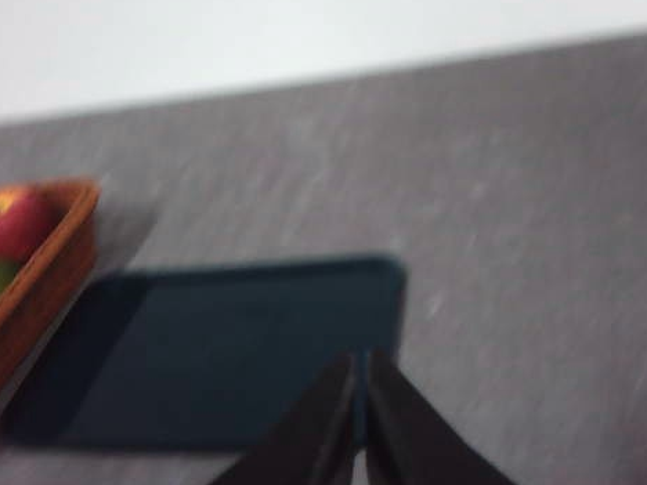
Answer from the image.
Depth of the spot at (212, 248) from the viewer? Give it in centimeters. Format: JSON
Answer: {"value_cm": 54.4}
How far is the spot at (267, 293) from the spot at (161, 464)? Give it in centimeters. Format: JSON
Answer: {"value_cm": 14.1}
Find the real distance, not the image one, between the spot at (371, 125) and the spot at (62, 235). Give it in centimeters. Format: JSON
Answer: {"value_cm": 31.4}
